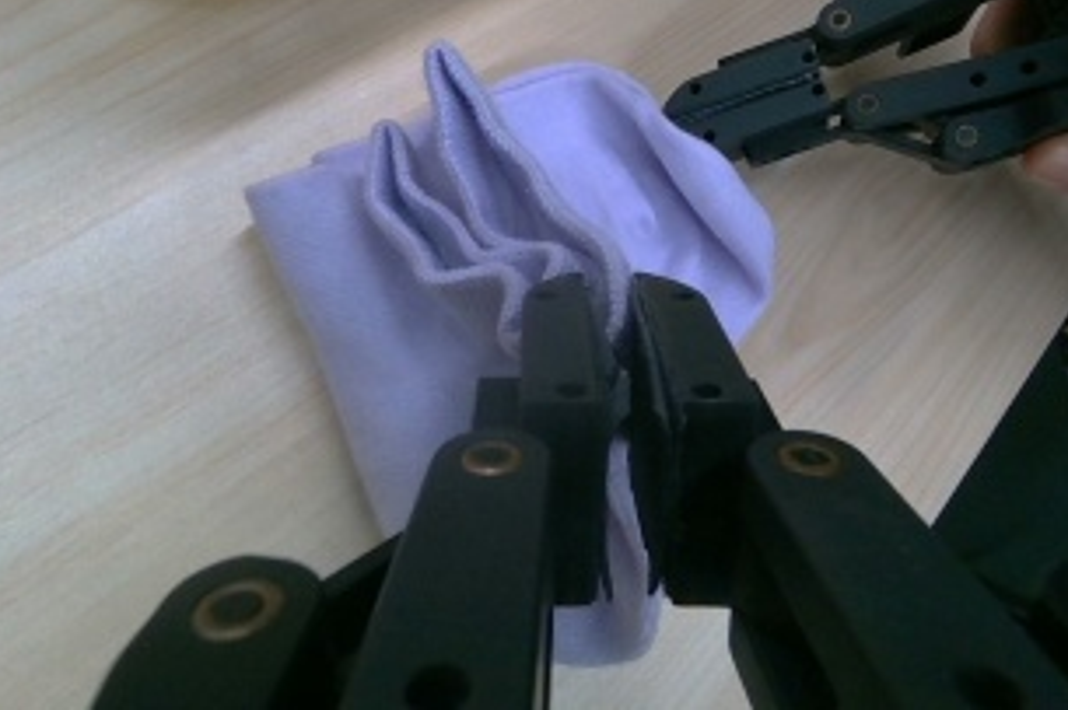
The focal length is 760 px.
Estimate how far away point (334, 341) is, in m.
0.142
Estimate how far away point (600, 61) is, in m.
0.203
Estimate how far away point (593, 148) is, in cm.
17.6
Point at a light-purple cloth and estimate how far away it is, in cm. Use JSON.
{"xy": [404, 285], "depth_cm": 13.7}
